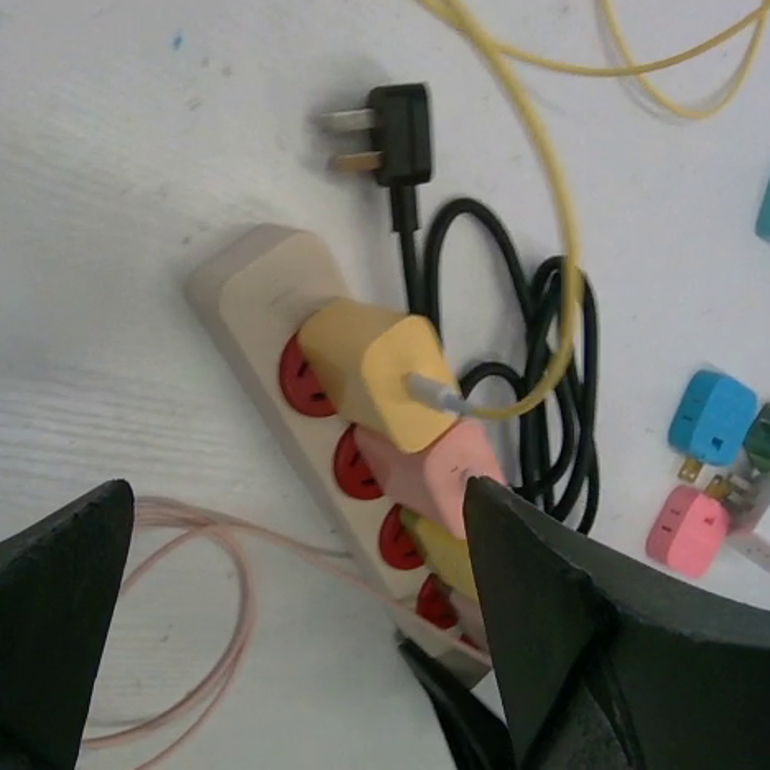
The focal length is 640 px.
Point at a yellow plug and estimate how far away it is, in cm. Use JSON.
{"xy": [362, 349], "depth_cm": 18.7}
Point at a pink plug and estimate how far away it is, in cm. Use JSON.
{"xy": [691, 527], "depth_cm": 42.7}
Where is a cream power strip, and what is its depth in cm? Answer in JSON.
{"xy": [255, 292], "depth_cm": 21.2}
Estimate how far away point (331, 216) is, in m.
0.249
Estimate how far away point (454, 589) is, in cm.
26.8
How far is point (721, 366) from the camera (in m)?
0.424
